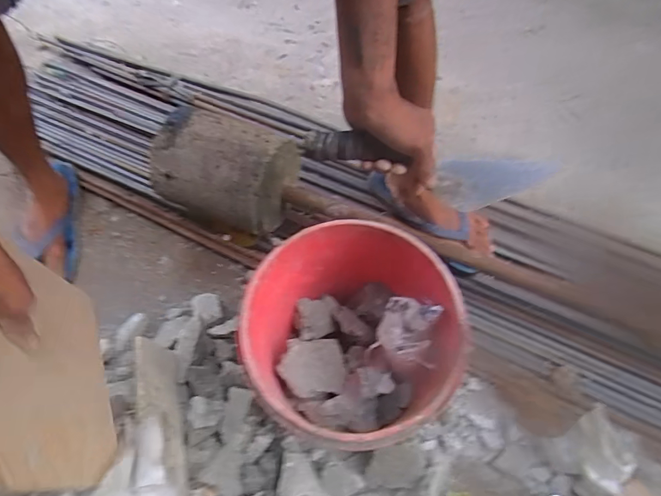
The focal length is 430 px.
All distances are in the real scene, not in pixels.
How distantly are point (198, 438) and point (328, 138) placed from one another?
42.4 centimetres

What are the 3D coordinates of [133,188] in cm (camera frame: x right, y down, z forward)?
(-37.1, -11.1, 80.4)

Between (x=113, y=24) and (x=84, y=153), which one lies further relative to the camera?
(x=113, y=24)

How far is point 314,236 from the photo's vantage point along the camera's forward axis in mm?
479

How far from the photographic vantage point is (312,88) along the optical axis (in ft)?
3.176

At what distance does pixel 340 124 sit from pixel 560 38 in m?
0.711

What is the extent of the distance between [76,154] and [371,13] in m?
0.695

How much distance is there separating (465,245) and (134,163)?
0.637 m

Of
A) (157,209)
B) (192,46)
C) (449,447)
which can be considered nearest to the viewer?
(449,447)

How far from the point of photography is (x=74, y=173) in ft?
2.584

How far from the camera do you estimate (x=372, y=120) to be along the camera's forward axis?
1.334 feet

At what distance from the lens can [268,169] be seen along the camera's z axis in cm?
60.7

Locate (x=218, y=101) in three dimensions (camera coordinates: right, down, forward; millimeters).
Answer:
(-238, -310, 914)

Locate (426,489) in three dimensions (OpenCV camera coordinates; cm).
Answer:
(11.6, 29.2, 51.5)

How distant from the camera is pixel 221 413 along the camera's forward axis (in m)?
0.579

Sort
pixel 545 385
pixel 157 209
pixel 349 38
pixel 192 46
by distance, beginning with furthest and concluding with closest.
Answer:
pixel 192 46 > pixel 157 209 > pixel 545 385 > pixel 349 38

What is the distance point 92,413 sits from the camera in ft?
1.471

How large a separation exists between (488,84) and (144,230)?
0.811 metres

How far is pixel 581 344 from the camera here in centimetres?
68.6

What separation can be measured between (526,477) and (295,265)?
0.430 meters

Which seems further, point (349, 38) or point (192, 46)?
point (192, 46)

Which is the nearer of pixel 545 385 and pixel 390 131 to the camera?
pixel 390 131

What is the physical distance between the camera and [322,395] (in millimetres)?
528
